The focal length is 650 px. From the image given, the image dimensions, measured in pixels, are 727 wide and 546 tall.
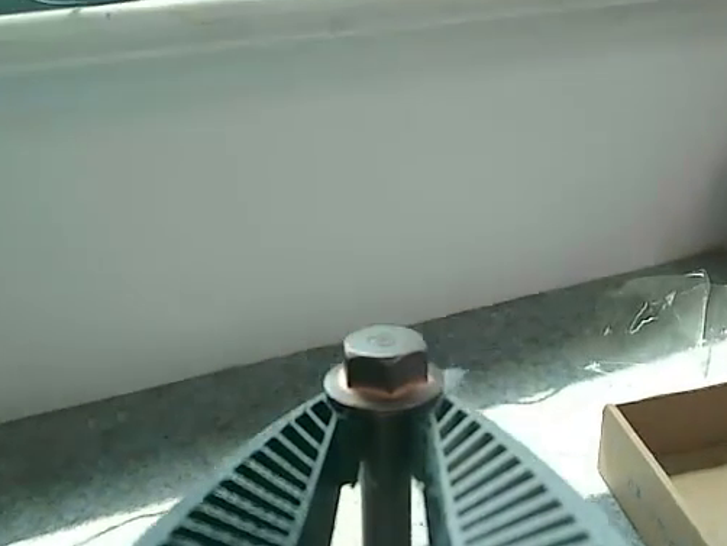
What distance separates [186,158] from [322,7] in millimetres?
136

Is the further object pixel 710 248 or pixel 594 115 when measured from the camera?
pixel 710 248

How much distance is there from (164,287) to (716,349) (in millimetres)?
418

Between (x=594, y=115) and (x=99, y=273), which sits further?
(x=594, y=115)

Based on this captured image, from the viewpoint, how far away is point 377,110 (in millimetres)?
477

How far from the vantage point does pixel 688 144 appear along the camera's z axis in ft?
1.852

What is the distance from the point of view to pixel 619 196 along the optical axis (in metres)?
0.568

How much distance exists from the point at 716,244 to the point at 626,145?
0.541ft

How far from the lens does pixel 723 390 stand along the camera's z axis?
378 millimetres

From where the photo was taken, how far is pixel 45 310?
1.552ft

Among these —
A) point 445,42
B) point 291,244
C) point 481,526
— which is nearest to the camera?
point 481,526

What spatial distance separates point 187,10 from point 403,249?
0.237 m

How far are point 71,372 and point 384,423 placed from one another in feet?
1.450

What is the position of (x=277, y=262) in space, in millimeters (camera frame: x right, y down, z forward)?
(-66, -8, 506)

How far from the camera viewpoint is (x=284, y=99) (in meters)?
0.456

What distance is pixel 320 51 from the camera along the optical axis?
44.9cm

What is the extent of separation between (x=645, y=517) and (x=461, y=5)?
13.00 inches

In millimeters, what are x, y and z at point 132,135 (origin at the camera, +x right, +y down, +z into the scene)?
(-151, -90, 440)

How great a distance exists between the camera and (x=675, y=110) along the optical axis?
0.545m

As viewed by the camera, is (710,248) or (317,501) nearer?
(317,501)

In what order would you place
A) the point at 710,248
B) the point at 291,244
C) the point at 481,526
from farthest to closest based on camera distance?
the point at 710,248 → the point at 291,244 → the point at 481,526

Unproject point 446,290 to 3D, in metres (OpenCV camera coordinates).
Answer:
(0.072, 0.015, 0.560)

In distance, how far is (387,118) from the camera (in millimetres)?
481
